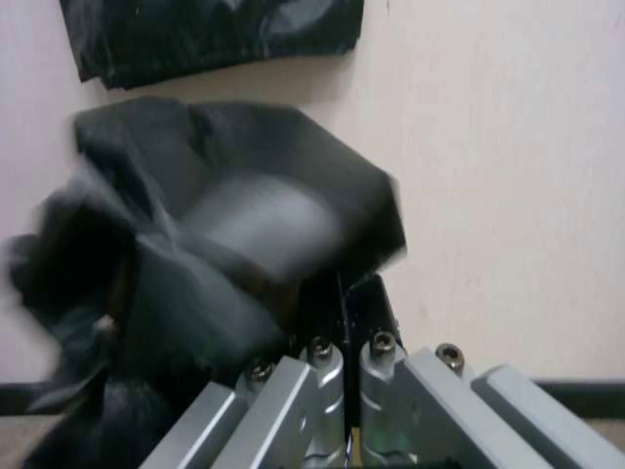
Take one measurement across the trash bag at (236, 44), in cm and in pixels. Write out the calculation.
Actual size ~ 30.3 cm
Edge pixels: (70, 44), (354, 44)
Apparent size = 354 - 70 = 284 px
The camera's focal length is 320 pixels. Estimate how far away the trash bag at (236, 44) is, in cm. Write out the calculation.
Distance = focal length * actual size / apparent size = 320 * 30.3 / 284 = 34.1 cm
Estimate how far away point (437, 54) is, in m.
0.359
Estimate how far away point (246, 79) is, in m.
0.382
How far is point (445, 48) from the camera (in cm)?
35.6
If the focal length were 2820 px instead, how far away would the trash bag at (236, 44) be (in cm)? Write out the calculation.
Distance = focal length * actual size / apparent size = 2820 * 30.3 / 284 = 300.9 cm
